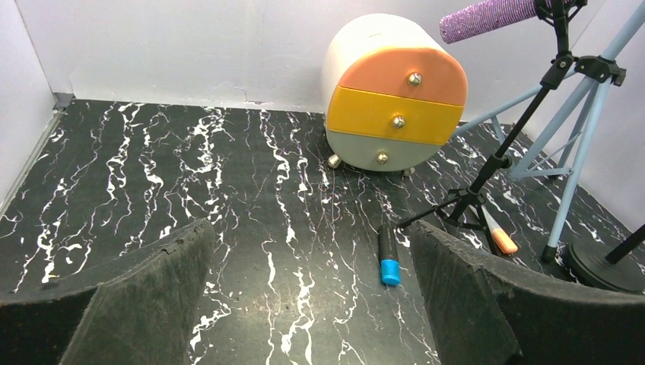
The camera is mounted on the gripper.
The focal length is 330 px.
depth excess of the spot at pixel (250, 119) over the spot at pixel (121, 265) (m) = 0.621
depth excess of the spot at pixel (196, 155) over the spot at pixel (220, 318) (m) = 0.200
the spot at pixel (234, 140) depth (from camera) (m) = 0.645
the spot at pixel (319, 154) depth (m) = 0.664
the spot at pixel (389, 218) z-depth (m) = 0.569
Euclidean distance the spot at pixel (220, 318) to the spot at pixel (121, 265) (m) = 0.337
